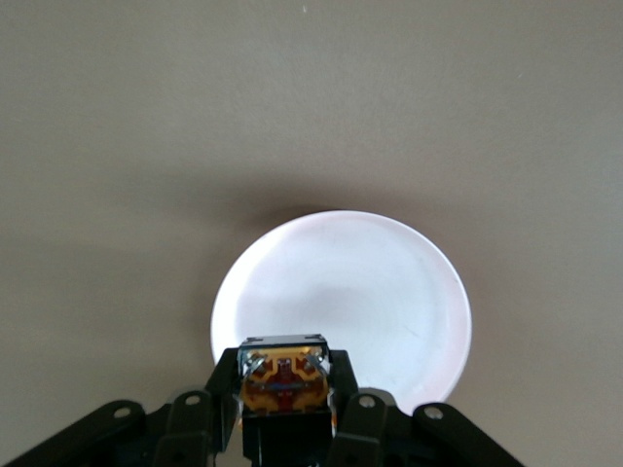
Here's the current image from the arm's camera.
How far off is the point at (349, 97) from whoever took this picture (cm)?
Somewhere near 25.2 centimeters.

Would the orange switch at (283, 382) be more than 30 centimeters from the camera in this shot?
no

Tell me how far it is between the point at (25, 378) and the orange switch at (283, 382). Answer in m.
roughly 0.279 meters

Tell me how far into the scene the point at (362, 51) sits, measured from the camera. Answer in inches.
Somewhere near 9.6 inches.

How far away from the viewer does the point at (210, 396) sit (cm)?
12.0 centimeters.

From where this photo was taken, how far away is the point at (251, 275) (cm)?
Roughly 27.0 centimeters.

